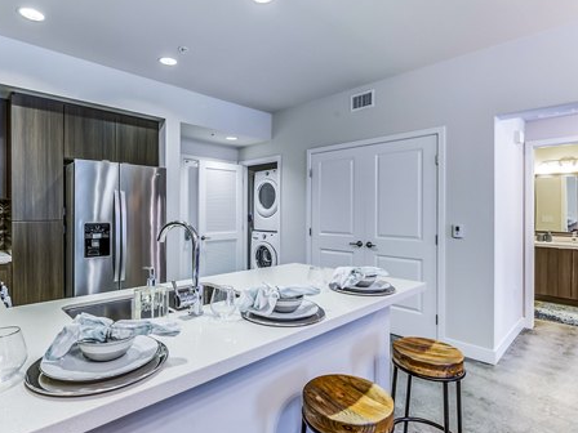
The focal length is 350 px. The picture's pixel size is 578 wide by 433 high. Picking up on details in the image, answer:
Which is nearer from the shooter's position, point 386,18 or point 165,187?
point 386,18

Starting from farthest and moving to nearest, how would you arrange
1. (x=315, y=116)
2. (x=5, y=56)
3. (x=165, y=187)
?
(x=315, y=116), (x=165, y=187), (x=5, y=56)

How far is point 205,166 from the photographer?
495 centimetres

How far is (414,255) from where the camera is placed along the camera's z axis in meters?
3.47

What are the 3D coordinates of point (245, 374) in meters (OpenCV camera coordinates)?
(-0.16, 0.60, 1.33)

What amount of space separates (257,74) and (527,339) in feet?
12.6

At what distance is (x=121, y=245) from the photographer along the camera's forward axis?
3.19m

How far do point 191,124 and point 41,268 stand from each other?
2.08 metres

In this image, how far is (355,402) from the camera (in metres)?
1.26

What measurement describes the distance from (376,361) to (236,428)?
996 mm

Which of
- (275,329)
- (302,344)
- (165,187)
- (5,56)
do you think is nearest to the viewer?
(275,329)

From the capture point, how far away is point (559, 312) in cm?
460

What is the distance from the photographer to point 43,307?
1.52m

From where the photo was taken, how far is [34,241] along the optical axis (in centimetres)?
297

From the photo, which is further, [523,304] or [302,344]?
[523,304]

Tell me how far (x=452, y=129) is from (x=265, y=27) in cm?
187

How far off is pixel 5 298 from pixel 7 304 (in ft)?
0.78

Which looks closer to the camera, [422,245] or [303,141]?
[422,245]

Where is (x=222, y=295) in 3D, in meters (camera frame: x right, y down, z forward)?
(-0.29, 0.35, 1.54)

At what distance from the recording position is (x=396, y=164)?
3.60 m

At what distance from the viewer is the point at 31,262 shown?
296 centimetres

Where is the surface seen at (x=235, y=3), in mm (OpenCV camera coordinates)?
(-354, -1407, 2346)

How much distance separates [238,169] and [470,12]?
3.58 meters
